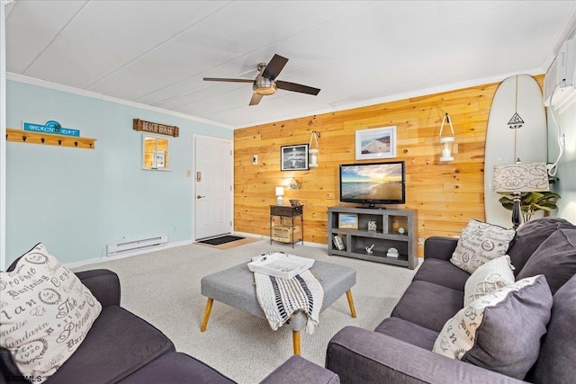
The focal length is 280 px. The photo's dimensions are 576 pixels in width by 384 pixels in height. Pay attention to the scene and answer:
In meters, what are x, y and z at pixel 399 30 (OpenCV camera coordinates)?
(0.94, -1.37, 2.37)

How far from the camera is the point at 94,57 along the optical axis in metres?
2.83

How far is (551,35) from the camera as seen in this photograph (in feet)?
8.05

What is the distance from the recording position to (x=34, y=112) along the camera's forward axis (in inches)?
134

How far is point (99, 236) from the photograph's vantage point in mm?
3947

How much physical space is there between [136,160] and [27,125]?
51.4 inches

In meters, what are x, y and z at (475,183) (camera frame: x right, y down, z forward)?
(2.37, -0.10, 3.51)

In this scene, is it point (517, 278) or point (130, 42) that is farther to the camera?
point (130, 42)

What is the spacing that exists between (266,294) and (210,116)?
4.22 m

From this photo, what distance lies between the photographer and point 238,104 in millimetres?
4457

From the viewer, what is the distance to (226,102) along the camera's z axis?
4.31 metres

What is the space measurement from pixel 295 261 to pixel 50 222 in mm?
3315

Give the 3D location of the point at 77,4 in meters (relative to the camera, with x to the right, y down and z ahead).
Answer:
(-1.54, -1.37, 2.04)

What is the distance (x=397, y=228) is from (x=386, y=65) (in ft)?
7.25

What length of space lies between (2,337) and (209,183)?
4.75 m

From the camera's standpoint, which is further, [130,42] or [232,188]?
[232,188]

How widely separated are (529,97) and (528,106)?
10 centimetres

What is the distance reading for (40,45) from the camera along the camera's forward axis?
8.54ft

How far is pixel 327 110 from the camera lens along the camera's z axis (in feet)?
15.4

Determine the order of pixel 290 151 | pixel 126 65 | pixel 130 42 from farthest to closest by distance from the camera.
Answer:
pixel 290 151, pixel 126 65, pixel 130 42

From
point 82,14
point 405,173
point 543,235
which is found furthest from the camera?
point 405,173

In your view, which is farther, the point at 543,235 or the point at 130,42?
the point at 130,42

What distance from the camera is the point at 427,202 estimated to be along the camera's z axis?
3.86 m
